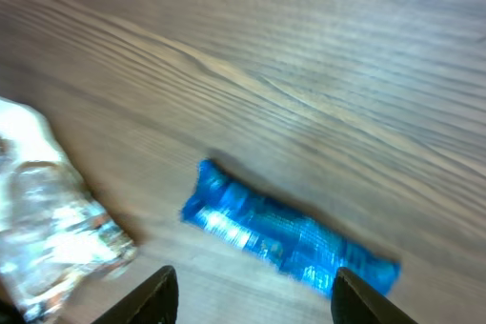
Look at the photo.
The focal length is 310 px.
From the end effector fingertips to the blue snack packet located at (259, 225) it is 6.7 inches.
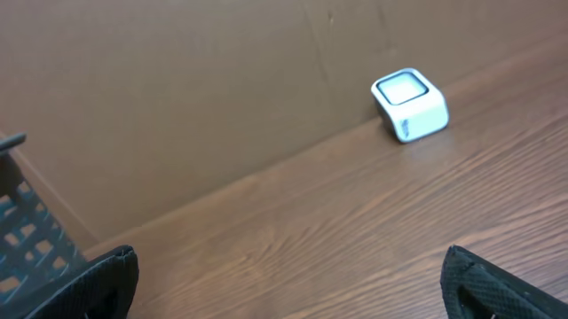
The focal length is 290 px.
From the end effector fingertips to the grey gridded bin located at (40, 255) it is 10.0 inches.
